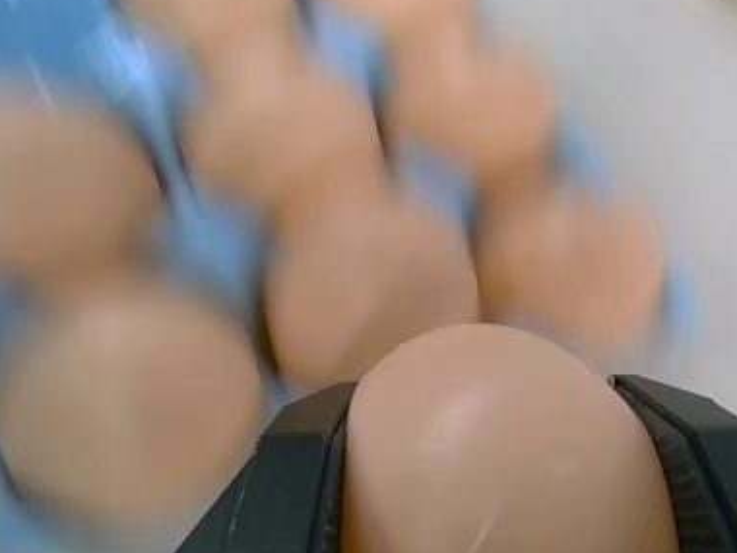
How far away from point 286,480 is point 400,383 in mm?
18

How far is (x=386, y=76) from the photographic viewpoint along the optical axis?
0.203 metres

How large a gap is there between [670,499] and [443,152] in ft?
0.406

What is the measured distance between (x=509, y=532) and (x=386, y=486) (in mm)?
12

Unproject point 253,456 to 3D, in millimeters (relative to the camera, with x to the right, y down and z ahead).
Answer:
(-11, 17, 74)

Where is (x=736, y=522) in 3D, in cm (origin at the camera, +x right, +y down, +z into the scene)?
(3.1, 2.1, 6.0)

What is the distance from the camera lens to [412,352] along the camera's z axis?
88mm

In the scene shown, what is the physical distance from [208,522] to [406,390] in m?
0.024

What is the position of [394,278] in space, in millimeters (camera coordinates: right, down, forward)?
(5, 0, 135)

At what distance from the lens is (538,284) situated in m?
0.158

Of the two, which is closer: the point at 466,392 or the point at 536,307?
the point at 466,392

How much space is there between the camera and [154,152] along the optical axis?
15.8cm

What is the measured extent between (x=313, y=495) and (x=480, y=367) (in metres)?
0.023

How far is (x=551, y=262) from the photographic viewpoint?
159 mm

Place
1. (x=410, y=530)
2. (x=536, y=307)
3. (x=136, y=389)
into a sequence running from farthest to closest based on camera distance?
(x=536, y=307) → (x=136, y=389) → (x=410, y=530)

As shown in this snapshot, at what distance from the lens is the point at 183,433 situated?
10.9cm

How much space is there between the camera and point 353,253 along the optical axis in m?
0.136

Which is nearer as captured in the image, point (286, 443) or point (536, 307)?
point (286, 443)

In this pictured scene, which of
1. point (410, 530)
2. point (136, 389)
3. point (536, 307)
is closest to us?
point (410, 530)

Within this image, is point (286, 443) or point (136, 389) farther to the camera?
point (136, 389)

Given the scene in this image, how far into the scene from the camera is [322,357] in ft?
0.428

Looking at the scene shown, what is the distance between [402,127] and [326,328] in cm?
7.8

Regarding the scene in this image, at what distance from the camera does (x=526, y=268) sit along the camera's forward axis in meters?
0.159
